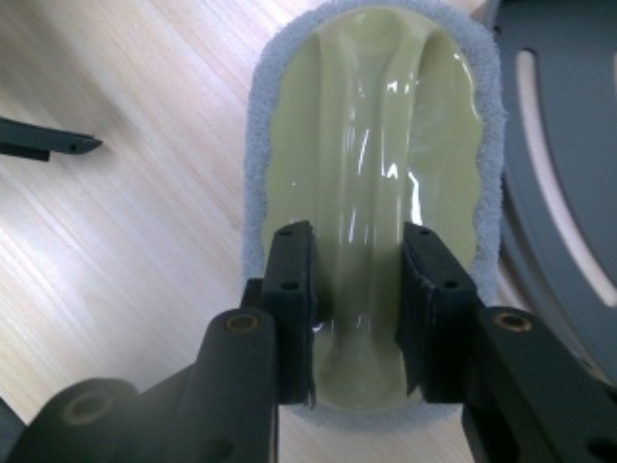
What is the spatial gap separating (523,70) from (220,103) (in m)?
0.13

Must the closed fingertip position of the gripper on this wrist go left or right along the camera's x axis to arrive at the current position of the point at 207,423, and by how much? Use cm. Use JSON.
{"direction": "left", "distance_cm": 2.3}

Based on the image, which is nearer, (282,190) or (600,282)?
(282,190)

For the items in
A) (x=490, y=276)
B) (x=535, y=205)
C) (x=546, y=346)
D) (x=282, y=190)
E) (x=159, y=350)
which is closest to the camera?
(x=546, y=346)

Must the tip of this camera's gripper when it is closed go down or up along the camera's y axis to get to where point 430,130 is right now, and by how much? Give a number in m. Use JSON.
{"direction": "up", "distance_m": 0.032}

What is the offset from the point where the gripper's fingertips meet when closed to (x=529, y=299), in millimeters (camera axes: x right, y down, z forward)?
(87, 24, 71)

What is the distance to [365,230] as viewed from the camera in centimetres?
9.1

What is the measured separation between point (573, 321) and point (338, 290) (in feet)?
0.48

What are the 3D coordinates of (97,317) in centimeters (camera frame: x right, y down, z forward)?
(-10.4, 4.2, 20.6)

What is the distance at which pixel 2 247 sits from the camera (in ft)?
0.68

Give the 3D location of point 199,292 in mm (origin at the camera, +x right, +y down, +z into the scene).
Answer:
(-52, 29, 200)

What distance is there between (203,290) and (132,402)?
144 millimetres

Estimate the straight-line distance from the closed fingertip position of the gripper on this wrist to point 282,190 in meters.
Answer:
0.03

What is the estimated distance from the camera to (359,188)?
9.1 centimetres

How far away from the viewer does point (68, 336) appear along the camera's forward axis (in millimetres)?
209

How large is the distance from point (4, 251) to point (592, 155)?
277 millimetres

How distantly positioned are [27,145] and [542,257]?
8.66 inches

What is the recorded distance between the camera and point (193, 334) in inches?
7.96

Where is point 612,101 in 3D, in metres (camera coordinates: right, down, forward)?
(0.128, -0.055, 0.174)

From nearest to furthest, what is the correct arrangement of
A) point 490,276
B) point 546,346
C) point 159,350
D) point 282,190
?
point 546,346
point 282,190
point 490,276
point 159,350

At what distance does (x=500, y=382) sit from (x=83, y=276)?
199 mm

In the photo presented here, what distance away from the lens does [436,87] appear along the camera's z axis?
103mm

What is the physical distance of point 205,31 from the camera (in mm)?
189

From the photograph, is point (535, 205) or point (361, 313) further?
point (535, 205)

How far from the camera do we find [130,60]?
7.61 inches

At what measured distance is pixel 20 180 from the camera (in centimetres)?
20.3

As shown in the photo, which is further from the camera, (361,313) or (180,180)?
(180,180)
